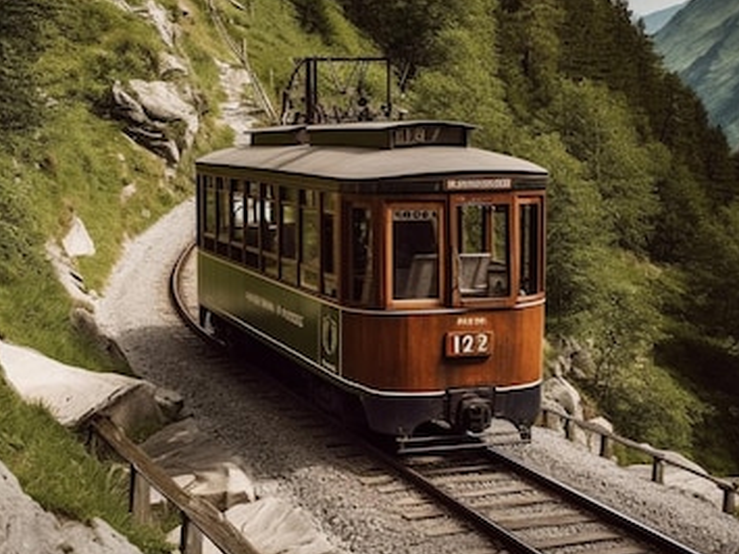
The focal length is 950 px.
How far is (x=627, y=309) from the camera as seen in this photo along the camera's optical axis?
3023 cm

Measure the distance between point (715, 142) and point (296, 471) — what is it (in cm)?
5901

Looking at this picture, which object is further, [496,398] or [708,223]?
[708,223]

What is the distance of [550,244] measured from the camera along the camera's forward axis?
95.3ft

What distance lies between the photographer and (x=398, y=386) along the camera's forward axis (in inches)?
452

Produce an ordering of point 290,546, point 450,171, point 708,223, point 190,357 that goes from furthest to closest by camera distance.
point 708,223
point 190,357
point 450,171
point 290,546

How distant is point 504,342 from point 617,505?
2284mm

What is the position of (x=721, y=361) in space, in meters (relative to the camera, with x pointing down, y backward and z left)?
(3.33, -38.79, -13.83)

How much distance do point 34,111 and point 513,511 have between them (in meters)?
9.45

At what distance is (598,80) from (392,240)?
52349 mm

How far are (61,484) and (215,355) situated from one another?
10.3 meters

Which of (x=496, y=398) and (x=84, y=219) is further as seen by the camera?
(x=84, y=219)

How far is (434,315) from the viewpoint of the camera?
37.9ft

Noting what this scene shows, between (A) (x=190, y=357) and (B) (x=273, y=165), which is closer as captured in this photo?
(B) (x=273, y=165)

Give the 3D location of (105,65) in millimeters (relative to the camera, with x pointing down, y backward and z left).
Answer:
(-7516, -33341, 9397)

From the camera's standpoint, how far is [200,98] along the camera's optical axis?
3811 centimetres

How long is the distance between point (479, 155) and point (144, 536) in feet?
23.0

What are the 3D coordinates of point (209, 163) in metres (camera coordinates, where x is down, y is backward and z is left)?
(-1.98, -16.52, 2.81)

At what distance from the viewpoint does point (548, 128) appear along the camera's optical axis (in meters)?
43.9

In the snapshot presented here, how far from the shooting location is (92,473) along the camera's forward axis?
8617 mm

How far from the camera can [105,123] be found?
30.7 meters

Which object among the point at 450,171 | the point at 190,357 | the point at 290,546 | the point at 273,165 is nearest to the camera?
the point at 290,546

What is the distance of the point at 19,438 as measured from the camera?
308 inches
